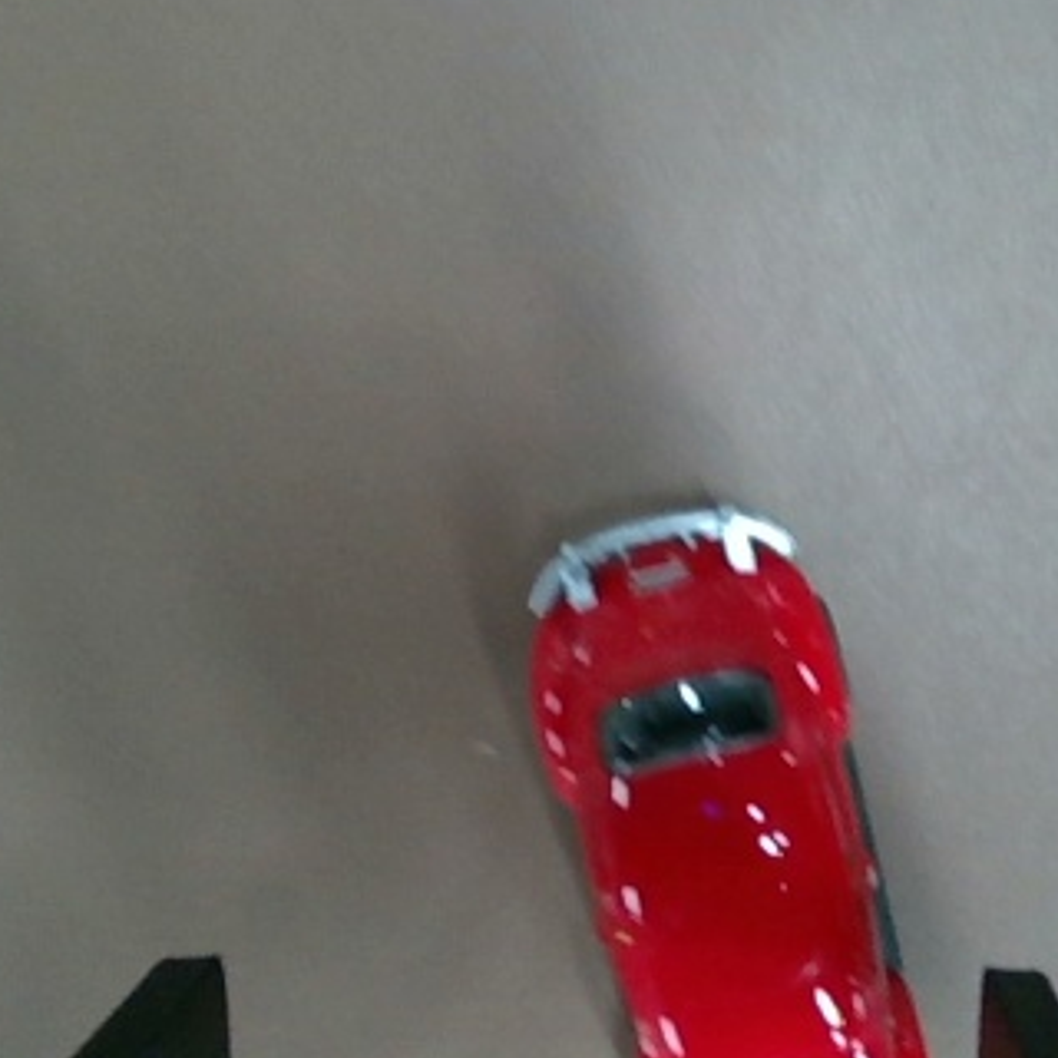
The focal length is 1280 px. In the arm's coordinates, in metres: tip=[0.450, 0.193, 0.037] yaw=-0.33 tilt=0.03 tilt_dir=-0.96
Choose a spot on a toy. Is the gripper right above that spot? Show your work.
Toy: pixel (729, 874)
Where the gripper would land: (618, 943)
Error right in the picture ≈ 0.015 m
Error up in the picture ≈ 0.011 m
Picture right, in the arm's axes = (cos(yaw), sin(yaw)) = (cos(-0.33), sin(-0.33)) = (0.946, -0.324)
Picture up, in the arm's axes = (-sin(yaw), cos(yaw)) = (0.324, 0.946)
Move = error right * picture right + error up * picture up = 0.015 * (0.946, -0.324) + 0.011 * (0.324, 0.946) = (0.018, 0.006) m
New position = tip + move = (0.450, 0.193) + (0.018, 0.006) = (0.468, 0.199) m
Length of the move = sqrt(0.018^2 + 0.006^2) = 0.019 m
Lined up (within 0.02 m)? 0.019 < 0.02, so yes
